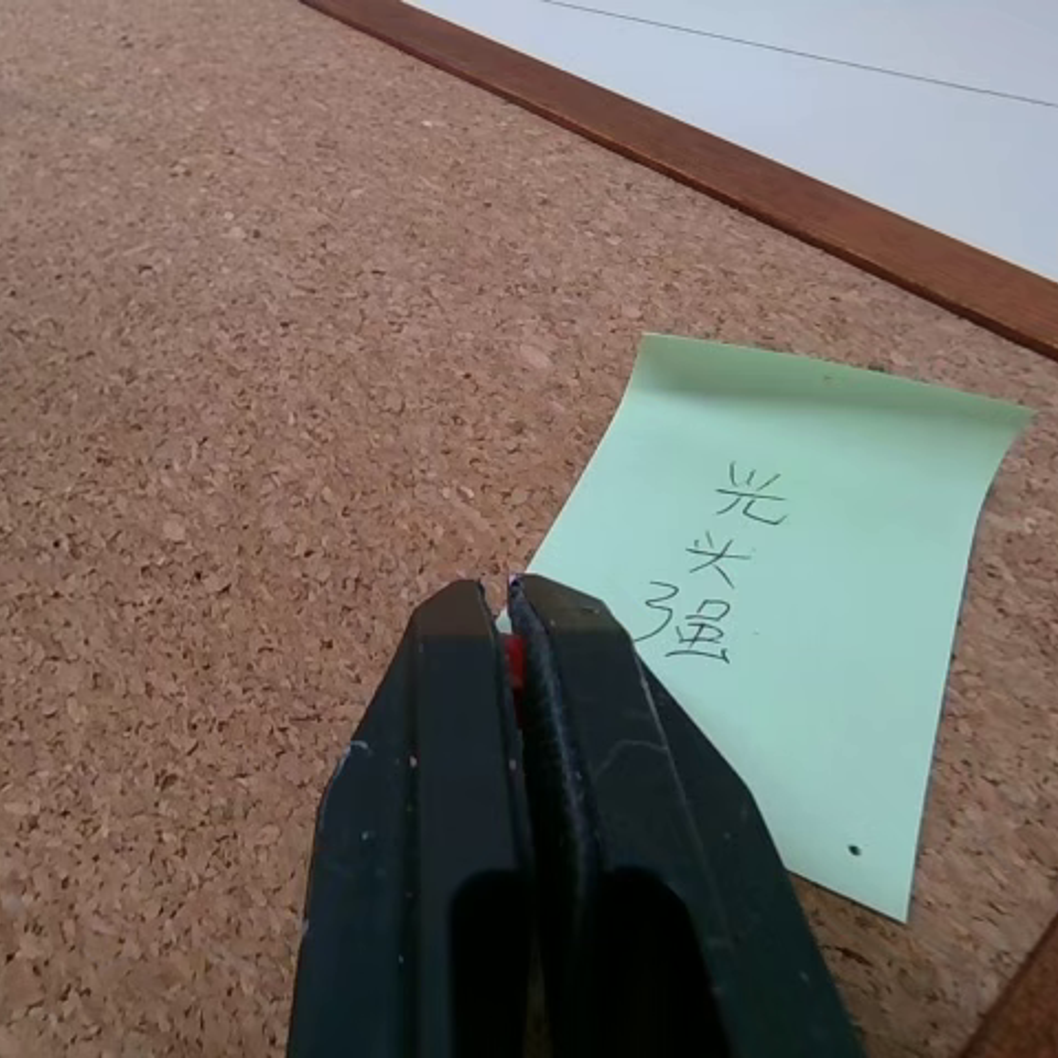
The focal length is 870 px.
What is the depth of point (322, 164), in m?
0.188
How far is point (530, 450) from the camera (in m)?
0.130
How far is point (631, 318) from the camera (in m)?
0.151
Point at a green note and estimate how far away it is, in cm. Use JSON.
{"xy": [770, 516], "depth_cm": 12.1}
